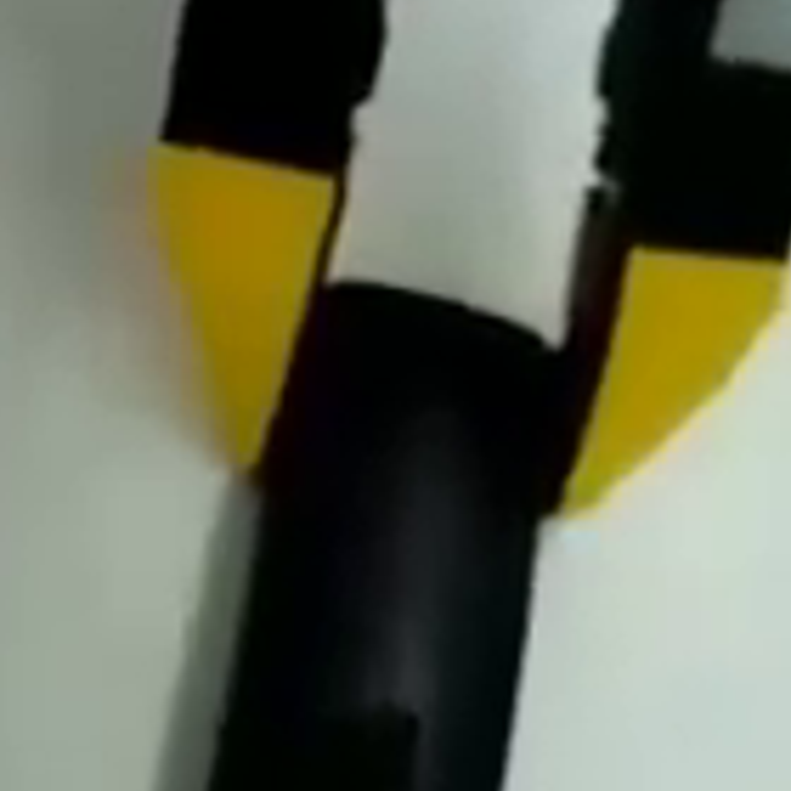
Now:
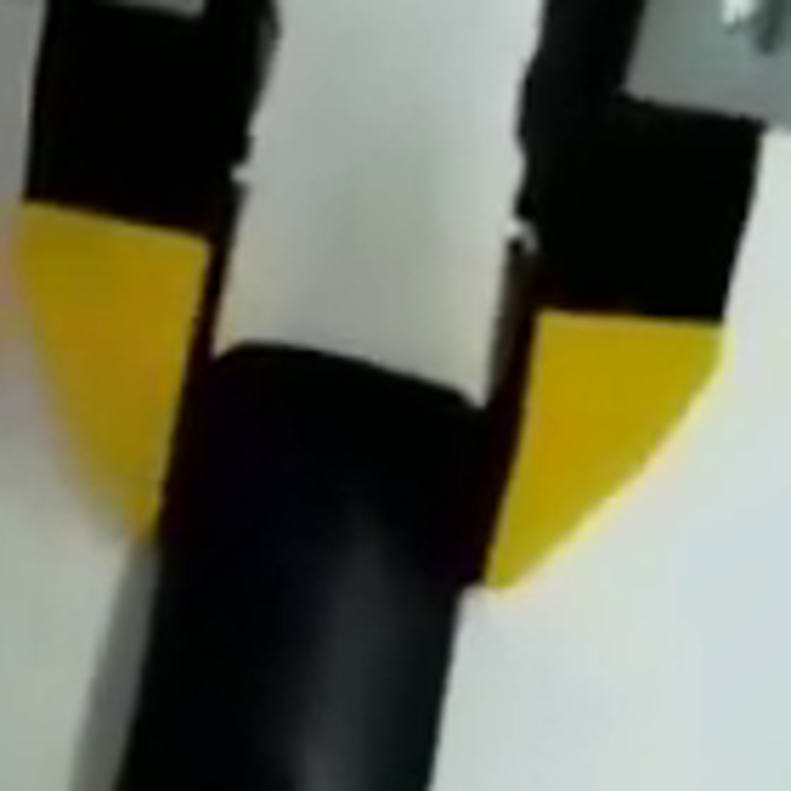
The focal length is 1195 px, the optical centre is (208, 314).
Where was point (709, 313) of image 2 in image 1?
[776, 255]
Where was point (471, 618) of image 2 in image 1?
[550, 550]
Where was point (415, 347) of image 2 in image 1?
[500, 290]
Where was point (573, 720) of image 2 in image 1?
[648, 659]
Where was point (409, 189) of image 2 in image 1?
[494, 145]
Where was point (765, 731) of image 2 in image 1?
out of view
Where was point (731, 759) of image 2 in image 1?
out of view
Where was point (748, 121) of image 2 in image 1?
out of view
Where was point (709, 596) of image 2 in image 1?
[771, 542]
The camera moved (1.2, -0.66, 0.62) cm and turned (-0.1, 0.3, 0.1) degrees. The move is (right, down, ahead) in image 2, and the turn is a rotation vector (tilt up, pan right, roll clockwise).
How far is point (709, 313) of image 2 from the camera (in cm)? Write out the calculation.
Same point in image 1: (776, 255)
Lens distortion: too large to triangulate
Depth ≈ 11.8 cm
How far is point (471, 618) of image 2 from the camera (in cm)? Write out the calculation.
Same point in image 1: (550, 550)
Lens distortion: too large to triangulate
Depth ≈ 15.5 cm
